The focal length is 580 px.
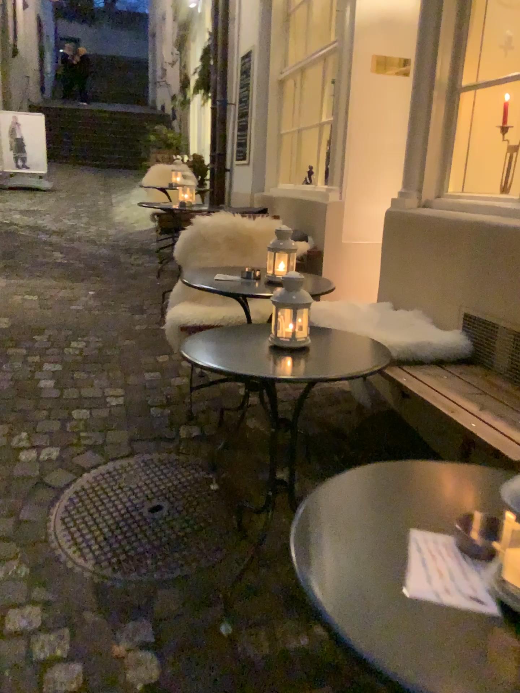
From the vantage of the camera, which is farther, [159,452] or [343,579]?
[159,452]

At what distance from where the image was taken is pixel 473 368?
6.95 ft

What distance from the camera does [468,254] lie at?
2.16 metres

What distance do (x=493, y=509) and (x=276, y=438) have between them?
1.35 metres

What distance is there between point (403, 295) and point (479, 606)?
6.79 feet

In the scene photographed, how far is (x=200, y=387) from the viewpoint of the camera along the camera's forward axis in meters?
2.84

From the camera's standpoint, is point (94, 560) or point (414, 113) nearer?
point (94, 560)

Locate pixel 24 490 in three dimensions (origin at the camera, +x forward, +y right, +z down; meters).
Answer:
(2.10, -0.85, 0.55)

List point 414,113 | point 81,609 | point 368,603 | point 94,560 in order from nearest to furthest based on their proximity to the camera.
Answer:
point 368,603 → point 81,609 → point 94,560 → point 414,113

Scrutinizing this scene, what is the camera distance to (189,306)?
2588mm

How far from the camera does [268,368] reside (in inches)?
55.9

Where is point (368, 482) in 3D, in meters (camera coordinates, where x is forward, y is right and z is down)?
(0.98, 0.19, 0.24)

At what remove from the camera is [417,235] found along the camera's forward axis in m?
2.51

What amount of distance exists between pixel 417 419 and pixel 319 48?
10.3ft

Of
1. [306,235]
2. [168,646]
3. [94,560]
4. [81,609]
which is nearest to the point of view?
[168,646]

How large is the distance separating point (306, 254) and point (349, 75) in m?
1.08

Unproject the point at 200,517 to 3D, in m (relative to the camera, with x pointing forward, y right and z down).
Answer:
(2.05, -0.21, 0.63)

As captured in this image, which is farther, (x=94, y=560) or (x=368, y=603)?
(x=94, y=560)

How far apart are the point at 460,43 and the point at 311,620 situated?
2353 mm

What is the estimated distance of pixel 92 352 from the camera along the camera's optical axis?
327 cm

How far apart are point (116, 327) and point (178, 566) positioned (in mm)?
2121

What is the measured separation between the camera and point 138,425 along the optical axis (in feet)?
8.50

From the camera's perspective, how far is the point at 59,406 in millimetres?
2666
